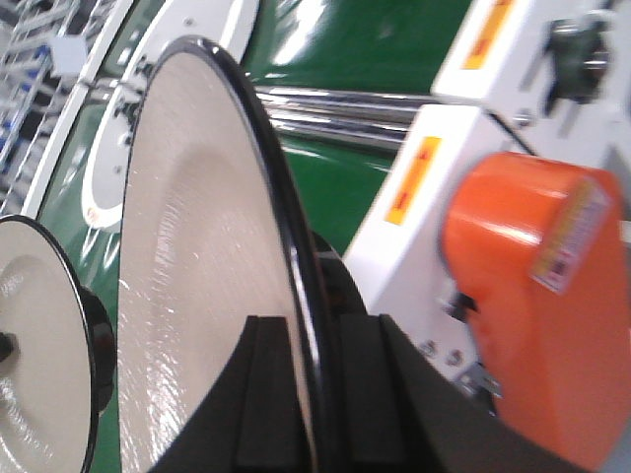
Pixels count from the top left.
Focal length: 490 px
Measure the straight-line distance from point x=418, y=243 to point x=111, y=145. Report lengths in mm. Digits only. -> 1060
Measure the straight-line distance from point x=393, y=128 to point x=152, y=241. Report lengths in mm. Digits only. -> 374
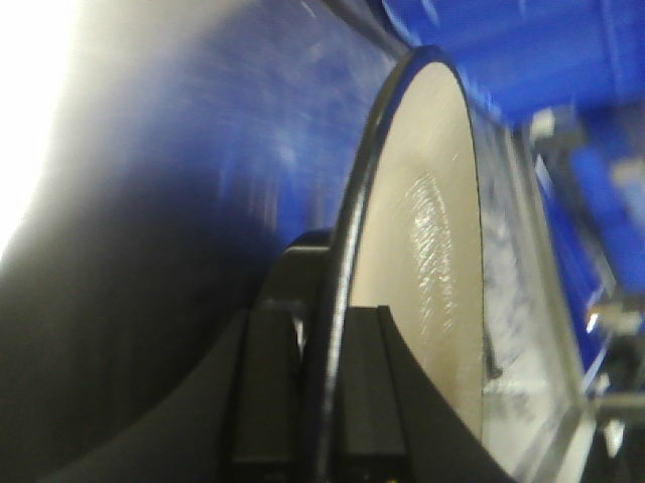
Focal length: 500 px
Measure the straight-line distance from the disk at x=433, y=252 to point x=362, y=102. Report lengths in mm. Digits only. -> 129
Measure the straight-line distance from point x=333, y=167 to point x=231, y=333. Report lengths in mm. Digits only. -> 177
